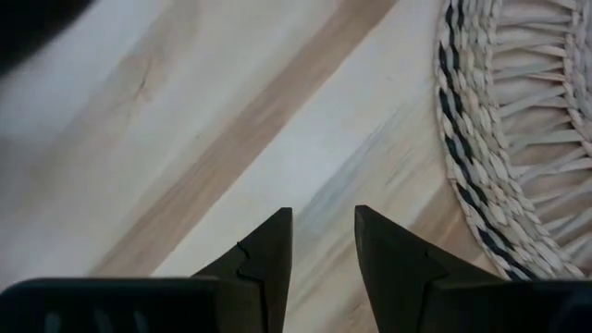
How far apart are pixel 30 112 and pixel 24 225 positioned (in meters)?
0.085

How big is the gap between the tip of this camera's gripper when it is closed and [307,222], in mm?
71

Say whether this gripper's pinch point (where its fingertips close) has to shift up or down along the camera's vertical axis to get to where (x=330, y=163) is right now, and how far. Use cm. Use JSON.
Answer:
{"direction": "up", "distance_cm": 2.3}

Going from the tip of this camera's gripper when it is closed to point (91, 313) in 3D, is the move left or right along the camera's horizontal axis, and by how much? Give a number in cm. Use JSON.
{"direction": "left", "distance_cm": 3.5}

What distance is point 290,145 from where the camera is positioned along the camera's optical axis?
7.35 inches

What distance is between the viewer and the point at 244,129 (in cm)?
19.3

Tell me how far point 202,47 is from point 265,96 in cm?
6.0

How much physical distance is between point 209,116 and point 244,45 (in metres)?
0.053

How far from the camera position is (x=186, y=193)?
0.196m

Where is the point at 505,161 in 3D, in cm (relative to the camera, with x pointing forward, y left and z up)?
(16.1, -11.3, 0.4)

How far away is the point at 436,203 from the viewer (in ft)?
0.549

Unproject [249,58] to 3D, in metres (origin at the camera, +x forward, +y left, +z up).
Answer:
(0.198, 0.032, 0.073)

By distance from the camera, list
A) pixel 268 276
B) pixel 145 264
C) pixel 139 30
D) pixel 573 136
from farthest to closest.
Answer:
pixel 139 30 → pixel 145 264 → pixel 573 136 → pixel 268 276

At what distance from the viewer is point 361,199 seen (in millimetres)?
175

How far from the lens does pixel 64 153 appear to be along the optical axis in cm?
21.8

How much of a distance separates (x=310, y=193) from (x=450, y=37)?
12.3 centimetres

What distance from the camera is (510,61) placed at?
0.165 m

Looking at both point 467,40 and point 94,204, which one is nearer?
point 467,40

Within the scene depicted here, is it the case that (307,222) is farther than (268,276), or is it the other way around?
(307,222)

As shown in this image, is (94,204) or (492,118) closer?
(492,118)

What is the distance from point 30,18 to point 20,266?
7.53 inches

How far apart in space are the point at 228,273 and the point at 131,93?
0.650 ft

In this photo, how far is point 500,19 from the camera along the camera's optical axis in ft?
0.549

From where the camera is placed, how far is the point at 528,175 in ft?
0.520

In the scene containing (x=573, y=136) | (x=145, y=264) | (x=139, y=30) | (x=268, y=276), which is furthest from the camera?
(x=139, y=30)

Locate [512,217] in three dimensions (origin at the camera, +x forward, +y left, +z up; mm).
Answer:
(157, -114, -26)

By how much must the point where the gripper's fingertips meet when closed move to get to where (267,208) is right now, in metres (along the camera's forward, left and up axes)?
(0.076, 0.029, -0.005)
